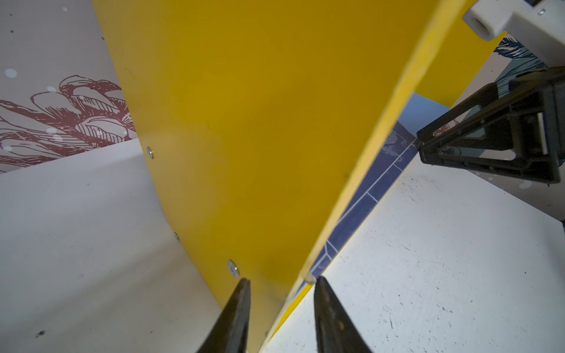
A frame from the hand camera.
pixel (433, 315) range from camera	260 mm.
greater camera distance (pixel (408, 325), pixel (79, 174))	Pixel (79, 174).
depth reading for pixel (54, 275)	220 mm.
